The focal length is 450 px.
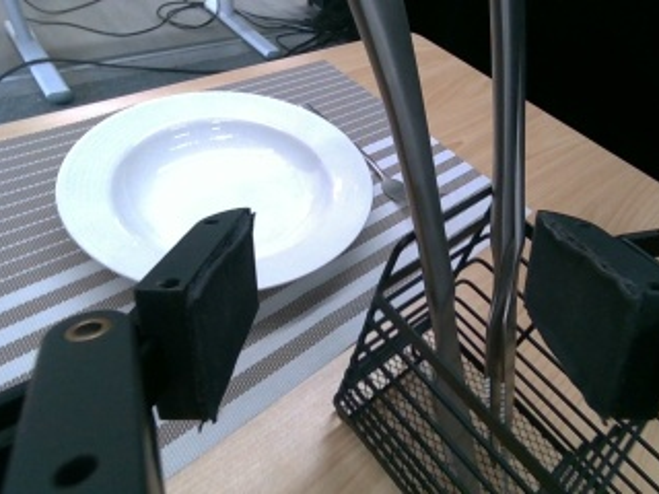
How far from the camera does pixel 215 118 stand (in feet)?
1.23

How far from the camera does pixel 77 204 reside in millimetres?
288

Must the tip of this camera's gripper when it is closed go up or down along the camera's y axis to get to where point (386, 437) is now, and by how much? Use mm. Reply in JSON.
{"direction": "down", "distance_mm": 94}

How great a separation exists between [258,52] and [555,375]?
175.4 centimetres

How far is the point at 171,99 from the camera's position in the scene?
37.4 centimetres

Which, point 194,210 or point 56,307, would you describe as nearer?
point 56,307

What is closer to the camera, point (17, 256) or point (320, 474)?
point (320, 474)

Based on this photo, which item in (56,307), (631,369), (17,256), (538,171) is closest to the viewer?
(631,369)

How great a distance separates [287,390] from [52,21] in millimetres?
1997

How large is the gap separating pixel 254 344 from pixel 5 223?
19.1cm

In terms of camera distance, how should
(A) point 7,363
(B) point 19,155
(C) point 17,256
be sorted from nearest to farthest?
(A) point 7,363 → (C) point 17,256 → (B) point 19,155

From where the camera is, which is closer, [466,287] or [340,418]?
[340,418]

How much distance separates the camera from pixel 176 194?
0.34 meters

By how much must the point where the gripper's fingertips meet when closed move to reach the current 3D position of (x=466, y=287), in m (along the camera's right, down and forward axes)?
(0.082, 0.023, 0.212)

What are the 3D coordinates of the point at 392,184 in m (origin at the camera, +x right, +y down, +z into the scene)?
(0.055, -0.055, 0.387)

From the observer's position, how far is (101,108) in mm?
414

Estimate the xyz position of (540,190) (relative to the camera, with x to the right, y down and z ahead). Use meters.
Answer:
(0.203, -0.054, 0.413)

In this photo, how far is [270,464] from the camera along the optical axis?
232 millimetres

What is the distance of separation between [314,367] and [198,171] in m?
0.19

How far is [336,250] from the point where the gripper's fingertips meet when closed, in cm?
17.5

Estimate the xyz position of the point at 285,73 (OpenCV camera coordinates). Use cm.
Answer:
(-4.8, -19.2, 49.4)

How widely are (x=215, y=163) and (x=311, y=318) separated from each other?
0.521 ft

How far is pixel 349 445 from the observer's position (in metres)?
0.24

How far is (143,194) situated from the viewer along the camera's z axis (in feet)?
1.09

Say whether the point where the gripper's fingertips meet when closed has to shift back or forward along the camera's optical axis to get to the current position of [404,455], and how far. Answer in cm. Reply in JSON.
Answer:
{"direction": "forward", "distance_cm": 11.8}

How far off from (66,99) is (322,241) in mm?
1427

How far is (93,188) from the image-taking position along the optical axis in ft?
0.99
